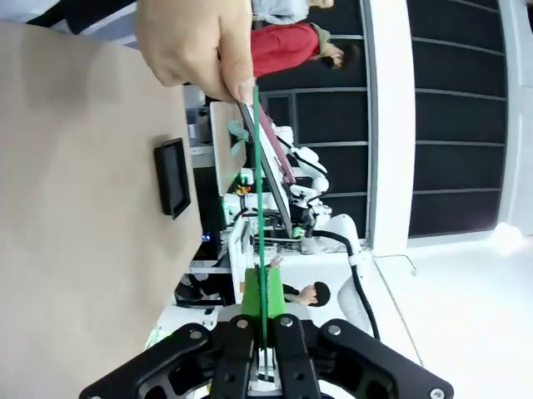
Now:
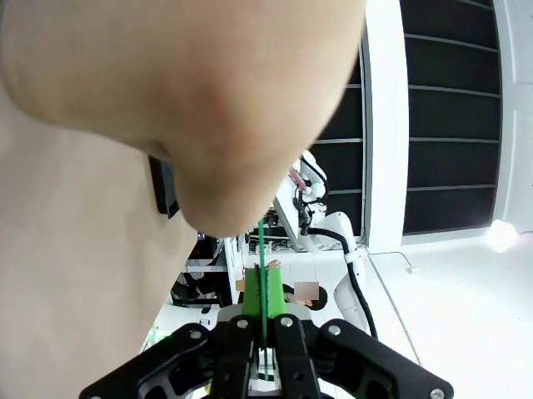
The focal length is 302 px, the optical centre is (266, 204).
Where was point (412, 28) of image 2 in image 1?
[419, 31]
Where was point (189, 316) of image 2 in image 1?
[192, 317]
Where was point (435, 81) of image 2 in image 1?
[441, 83]
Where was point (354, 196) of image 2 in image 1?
[359, 199]
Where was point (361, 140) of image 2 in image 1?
[366, 143]
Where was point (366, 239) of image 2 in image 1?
[371, 242]
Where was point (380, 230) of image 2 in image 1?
[385, 233]
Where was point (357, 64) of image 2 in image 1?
[363, 67]
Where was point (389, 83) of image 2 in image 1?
[395, 86]
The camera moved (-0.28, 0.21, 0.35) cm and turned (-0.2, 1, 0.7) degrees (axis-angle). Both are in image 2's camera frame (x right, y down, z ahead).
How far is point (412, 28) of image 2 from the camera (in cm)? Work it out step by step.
Match in image 1: (419, 31)
Lens distortion: too large to triangulate
Depth by eye ~ 378.8 cm
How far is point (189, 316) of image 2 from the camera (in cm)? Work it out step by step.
Match in image 1: (192, 317)
Lens distortion: too large to triangulate
Depth by eye ~ 92.3 cm
